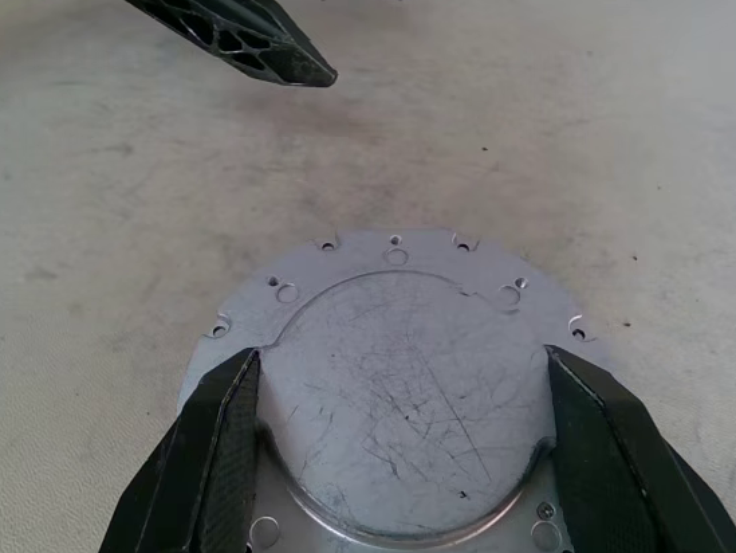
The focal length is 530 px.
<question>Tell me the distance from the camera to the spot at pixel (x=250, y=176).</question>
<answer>16.5 centimetres</answer>
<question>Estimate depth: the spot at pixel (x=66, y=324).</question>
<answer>13.1 centimetres</answer>
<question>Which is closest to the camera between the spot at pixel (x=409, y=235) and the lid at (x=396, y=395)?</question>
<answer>the lid at (x=396, y=395)</answer>
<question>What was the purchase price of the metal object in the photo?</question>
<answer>The photo cannot show that.</answer>
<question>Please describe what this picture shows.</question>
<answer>A grey, rounded metal plate with small holes along its edge lies on a pale surface between two dark gripper fingers, with another dark, pointed object with openings in its side visible at the top.</answer>
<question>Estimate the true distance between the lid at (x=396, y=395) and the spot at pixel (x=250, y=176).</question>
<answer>9.5 centimetres</answer>
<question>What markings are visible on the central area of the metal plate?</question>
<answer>The central area is marked with numerous thin, dark scratches running in various directions.</answer>
